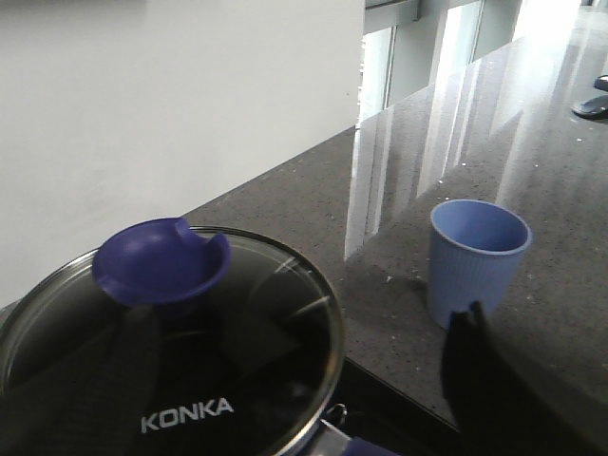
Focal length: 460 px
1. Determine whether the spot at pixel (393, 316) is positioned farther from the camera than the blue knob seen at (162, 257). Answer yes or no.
Yes.
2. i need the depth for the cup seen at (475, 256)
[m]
About 0.385 m.
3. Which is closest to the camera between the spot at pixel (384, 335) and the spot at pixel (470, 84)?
The spot at pixel (384, 335).
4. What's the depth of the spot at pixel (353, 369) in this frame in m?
About 0.393 m.
